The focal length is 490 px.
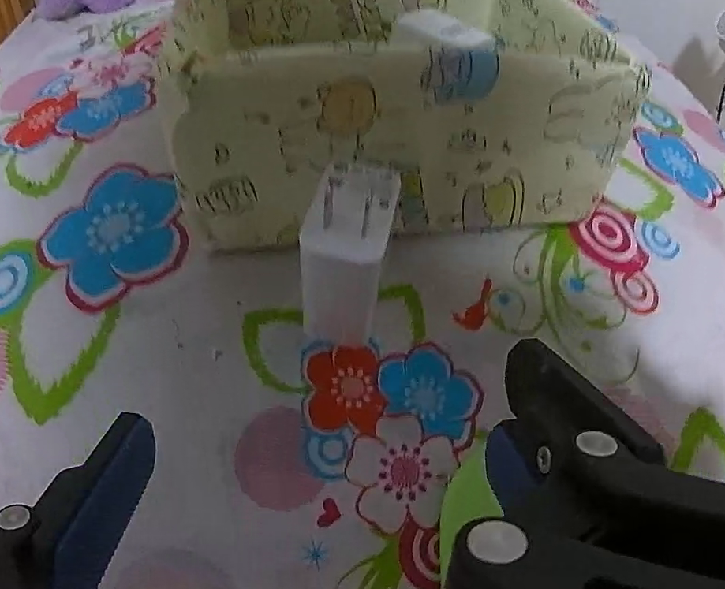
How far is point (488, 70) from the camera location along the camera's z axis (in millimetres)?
150

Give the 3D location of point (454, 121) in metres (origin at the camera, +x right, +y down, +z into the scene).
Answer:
(0.034, -0.063, 0.166)

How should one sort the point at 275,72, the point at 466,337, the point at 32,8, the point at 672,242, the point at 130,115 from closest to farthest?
the point at 275,72, the point at 466,337, the point at 672,242, the point at 130,115, the point at 32,8

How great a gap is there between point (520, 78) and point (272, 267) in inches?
5.11

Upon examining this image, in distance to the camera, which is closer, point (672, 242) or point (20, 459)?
point (20, 459)

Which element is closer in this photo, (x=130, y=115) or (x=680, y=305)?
(x=680, y=305)

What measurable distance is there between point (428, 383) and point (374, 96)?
0.108 m

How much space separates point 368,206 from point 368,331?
5.1 cm

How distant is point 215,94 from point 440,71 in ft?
0.240

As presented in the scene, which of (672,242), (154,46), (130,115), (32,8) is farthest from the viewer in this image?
(32,8)

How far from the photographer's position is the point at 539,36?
230mm

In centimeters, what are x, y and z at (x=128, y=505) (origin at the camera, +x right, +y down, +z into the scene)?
(-4.9, 4.6, 8.8)

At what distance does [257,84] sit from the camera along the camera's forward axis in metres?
0.138

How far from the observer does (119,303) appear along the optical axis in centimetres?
19.4

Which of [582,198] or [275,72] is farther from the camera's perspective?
[582,198]

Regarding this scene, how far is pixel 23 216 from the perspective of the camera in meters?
0.220

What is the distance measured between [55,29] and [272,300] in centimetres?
42.5

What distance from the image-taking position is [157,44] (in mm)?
338

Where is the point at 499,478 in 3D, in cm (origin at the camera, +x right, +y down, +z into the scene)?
(3.0, 3.9, 9.4)

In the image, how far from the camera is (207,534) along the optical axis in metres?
0.145

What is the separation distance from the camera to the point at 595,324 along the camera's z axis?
0.680 feet

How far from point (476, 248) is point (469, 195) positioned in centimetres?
3.4

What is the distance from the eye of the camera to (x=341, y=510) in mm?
155
